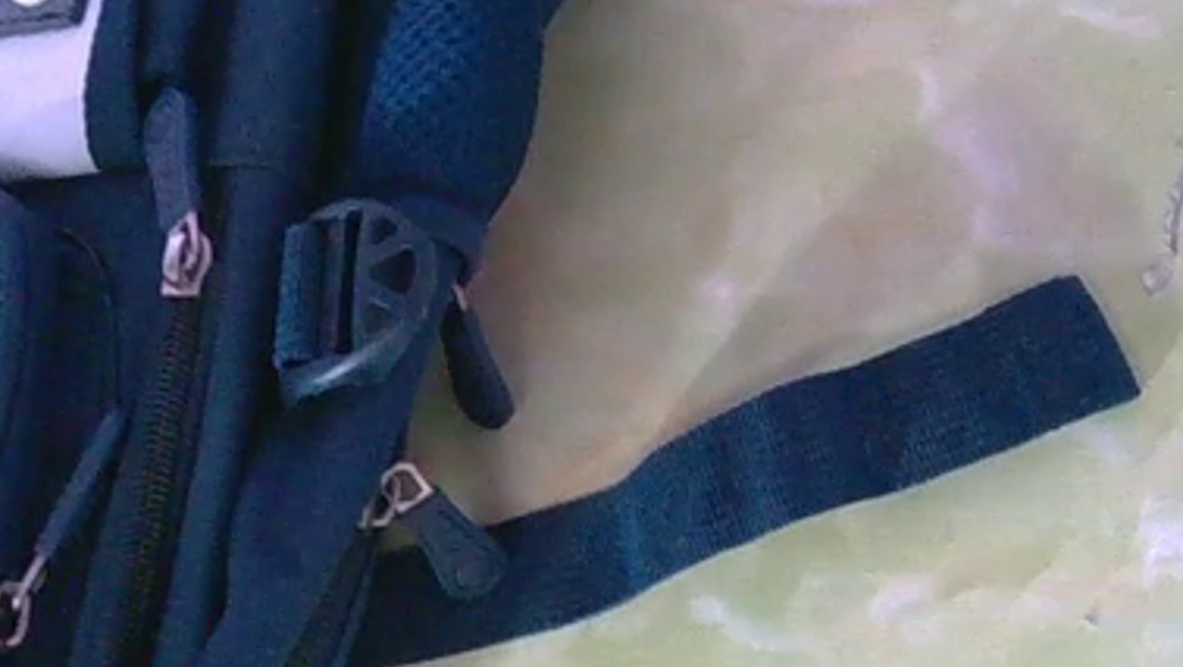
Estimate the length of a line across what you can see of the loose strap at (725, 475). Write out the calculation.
True span ≈ 2.3 cm
Endpoints: (705, 423), (751, 539)
Span in pixels = √((751 - 705)² + (539 - 423)²) = 125 px
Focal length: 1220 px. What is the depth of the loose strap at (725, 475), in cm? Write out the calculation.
Depth = focal length × true span / span in pixels = 1220 × 2.3 / 125 = 22.4 cm
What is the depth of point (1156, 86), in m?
0.222
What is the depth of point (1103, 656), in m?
0.198
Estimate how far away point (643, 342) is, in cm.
25.1
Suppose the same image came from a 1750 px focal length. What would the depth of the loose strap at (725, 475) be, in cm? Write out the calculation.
Depth = focal length × true span / span in pixels = 1750 × 2.3 / 125 = 32.2 cm
